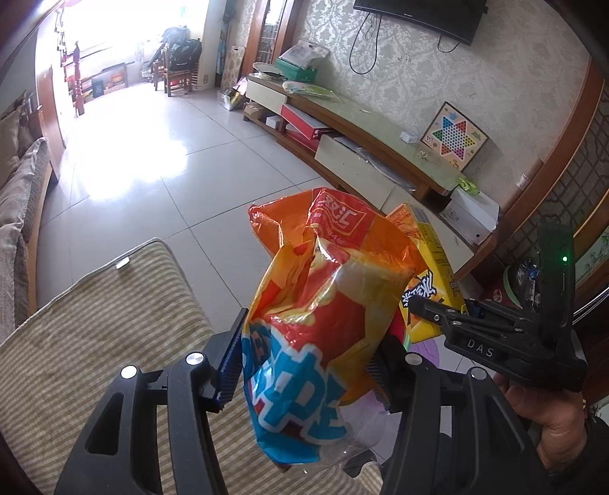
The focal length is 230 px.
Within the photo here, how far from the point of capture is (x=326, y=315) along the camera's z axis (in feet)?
0.234

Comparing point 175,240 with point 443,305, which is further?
point 175,240

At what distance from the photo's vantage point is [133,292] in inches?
10.14

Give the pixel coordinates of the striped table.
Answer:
(95,335)

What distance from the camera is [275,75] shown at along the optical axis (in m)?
1.233

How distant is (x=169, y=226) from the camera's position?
877 millimetres

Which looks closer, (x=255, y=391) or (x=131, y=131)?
(x=255, y=391)

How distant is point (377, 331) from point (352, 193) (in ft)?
3.878

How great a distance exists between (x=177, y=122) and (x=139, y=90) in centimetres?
189.2

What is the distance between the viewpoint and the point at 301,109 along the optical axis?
117.5cm

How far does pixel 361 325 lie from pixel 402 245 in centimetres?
6.1

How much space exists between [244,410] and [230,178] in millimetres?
1143

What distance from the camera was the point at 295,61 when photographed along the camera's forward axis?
1.250m

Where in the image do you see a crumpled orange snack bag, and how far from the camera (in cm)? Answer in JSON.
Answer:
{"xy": [320, 320], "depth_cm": 7.1}

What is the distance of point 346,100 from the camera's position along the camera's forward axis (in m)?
1.226

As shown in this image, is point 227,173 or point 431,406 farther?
point 227,173

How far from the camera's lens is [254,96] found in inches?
54.26

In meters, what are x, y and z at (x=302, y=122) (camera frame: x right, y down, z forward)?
(-0.017, -0.744, 1.150)

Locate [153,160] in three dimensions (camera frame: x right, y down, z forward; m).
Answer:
(-0.929, -0.592, 1.126)
